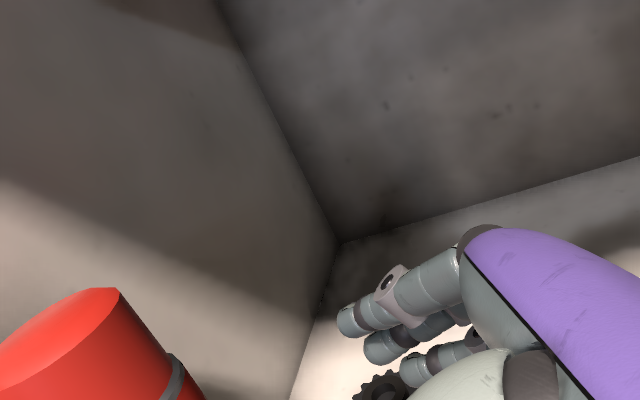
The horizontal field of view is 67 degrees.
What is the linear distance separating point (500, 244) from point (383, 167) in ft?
1.472

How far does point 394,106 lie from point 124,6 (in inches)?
10.94

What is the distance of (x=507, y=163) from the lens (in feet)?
1.711

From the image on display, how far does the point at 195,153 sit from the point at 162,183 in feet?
0.181

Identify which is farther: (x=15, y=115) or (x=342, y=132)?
(x=342, y=132)

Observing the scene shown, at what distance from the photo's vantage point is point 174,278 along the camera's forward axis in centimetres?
32.5

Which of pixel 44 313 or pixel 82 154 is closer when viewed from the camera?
pixel 44 313

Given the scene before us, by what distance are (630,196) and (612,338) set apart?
0.439 m

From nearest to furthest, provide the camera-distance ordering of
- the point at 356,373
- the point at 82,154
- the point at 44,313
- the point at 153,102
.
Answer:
1. the point at 44,313
2. the point at 82,154
3. the point at 153,102
4. the point at 356,373

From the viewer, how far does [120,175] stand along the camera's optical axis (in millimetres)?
309

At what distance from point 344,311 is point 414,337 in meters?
0.029

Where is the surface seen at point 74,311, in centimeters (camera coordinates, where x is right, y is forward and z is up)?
(-9.3, 18.4, -4.2)

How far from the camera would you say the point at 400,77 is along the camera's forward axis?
1.655 feet

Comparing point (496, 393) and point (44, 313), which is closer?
point (496, 393)

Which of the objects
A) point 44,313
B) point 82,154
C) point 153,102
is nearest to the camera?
point 44,313

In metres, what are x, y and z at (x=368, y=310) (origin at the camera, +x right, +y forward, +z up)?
(0.017, 0.173, -0.039)

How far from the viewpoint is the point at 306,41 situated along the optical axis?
0.508 metres

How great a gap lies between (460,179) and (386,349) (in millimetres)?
380

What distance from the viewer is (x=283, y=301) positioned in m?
0.445

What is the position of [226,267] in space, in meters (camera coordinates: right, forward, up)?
(-0.074, 0.381, -0.053)

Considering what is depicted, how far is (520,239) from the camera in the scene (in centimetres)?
10.7

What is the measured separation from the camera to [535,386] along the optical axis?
0.073 meters

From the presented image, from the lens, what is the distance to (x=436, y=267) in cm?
13.9
